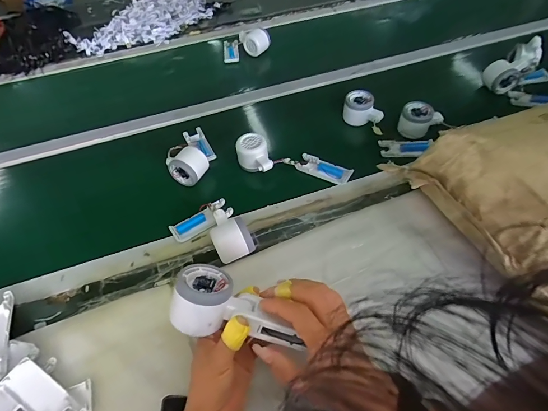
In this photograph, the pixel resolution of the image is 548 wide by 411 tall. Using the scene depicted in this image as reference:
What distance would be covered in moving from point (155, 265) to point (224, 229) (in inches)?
5.10

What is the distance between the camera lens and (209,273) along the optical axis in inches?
13.88

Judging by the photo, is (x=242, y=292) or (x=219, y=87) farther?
(x=219, y=87)

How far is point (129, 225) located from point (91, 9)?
807mm

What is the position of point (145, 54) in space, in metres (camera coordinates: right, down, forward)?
(-0.364, -0.428, 0.921)

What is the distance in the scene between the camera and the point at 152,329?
0.438 m

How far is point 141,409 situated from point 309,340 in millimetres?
252

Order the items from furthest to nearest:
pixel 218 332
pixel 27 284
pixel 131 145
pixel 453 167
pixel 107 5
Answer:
pixel 107 5
pixel 131 145
pixel 27 284
pixel 453 167
pixel 218 332

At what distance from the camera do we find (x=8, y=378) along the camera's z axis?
39.1 centimetres

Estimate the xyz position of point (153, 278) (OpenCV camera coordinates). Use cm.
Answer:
(-18.5, 11.2, 49.7)

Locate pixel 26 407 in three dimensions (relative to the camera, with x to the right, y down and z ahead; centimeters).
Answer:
(-29.0, 23.8, 38.2)

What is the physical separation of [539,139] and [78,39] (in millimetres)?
1149

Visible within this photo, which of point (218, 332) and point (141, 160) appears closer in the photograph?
point (218, 332)

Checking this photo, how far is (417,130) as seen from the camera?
0.629m

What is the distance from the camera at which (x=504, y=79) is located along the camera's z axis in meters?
0.697

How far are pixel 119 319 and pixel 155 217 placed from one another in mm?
394

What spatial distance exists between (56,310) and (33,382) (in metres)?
0.105

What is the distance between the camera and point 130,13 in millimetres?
940

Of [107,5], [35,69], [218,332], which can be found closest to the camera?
[218,332]

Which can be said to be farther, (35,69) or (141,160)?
(35,69)

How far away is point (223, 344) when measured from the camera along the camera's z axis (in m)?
0.323

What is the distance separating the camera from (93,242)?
0.769 meters

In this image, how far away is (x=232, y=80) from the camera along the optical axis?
36.13 inches
